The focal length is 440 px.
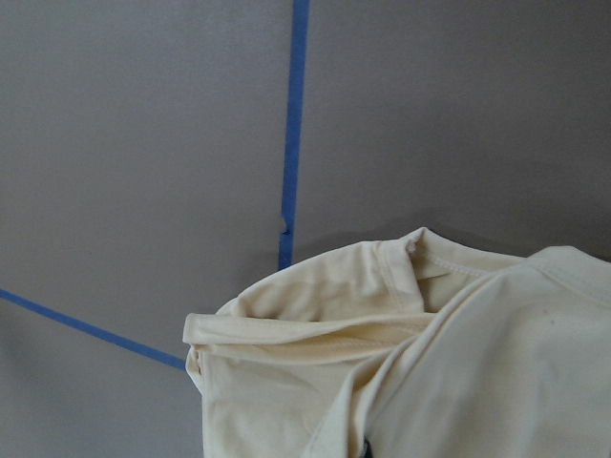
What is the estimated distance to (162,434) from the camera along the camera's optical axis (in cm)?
38.0

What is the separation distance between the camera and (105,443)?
0.424m

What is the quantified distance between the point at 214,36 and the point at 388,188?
0.148 m

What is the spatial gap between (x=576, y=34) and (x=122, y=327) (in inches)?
14.68

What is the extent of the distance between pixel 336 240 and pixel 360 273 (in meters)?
0.025

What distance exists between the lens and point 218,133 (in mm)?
295

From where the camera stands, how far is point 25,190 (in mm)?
398

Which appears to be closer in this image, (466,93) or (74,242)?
(466,93)

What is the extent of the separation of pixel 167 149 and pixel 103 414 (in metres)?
0.269

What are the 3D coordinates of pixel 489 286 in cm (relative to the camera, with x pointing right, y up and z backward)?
(9.0, -2.9, -21.8)

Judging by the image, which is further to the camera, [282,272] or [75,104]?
[75,104]

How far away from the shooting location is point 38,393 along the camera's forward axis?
0.459m

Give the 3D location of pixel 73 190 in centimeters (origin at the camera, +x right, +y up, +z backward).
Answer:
(-19.5, 3.1, -36.9)

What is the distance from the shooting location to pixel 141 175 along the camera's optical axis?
0.332 meters

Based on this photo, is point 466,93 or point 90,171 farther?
point 90,171

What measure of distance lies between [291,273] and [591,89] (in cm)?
18.3

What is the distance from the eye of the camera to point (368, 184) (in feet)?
0.843

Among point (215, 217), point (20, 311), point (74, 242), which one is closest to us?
point (215, 217)

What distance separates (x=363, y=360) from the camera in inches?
10.33

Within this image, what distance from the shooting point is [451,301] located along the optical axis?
230 mm

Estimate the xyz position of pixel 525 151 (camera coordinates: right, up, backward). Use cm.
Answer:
(10.8, 3.8, -21.9)

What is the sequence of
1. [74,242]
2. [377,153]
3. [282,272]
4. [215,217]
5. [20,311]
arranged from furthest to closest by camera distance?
[20,311] → [74,242] → [215,217] → [282,272] → [377,153]

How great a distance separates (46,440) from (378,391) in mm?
421
